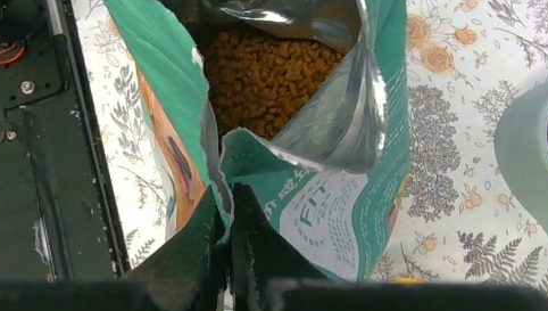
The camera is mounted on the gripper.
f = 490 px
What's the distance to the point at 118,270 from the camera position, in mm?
466 millimetres

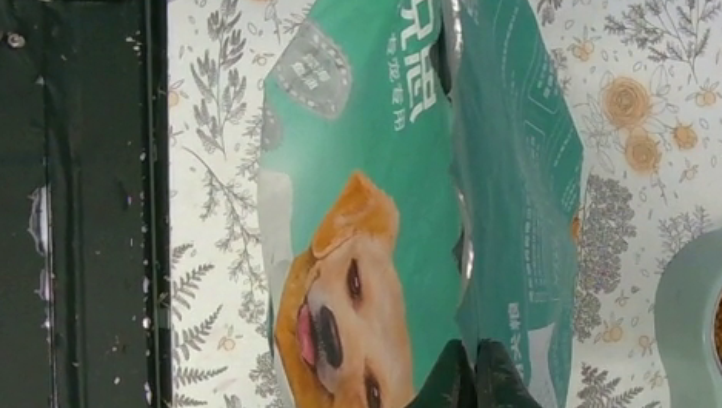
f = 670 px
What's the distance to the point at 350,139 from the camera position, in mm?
240 millimetres

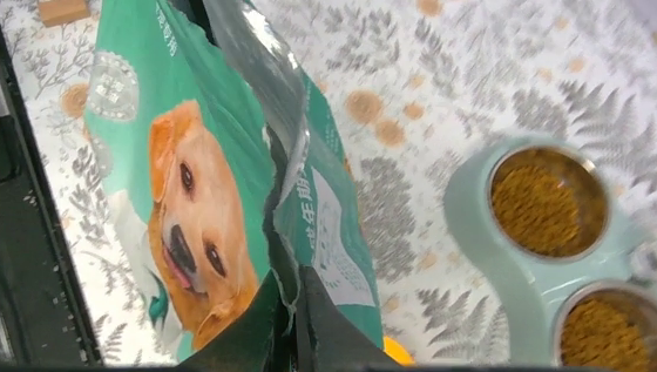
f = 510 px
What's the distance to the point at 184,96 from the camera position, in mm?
196 millimetres

